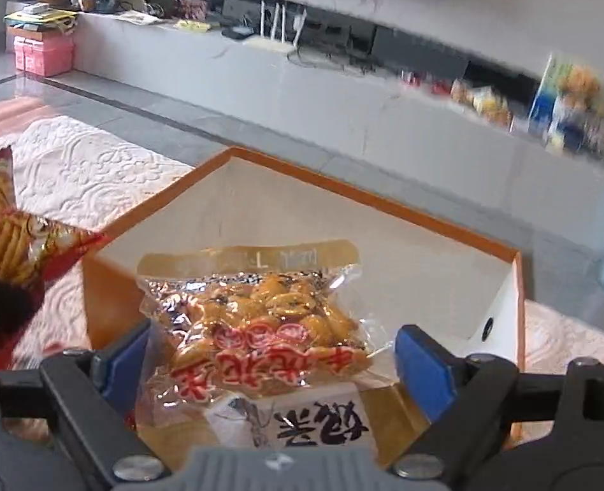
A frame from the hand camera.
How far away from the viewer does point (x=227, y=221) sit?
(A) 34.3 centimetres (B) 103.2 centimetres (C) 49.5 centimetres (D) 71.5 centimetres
(C) 49.5 centimetres
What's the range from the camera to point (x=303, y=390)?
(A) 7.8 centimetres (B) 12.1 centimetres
(B) 12.1 centimetres
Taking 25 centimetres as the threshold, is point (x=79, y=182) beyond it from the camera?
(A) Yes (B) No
(A) Yes
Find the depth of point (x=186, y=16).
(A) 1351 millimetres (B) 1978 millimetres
(B) 1978 millimetres
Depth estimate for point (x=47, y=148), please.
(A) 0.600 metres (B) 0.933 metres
(A) 0.600 metres
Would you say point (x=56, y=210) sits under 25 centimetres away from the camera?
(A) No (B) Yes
(A) No
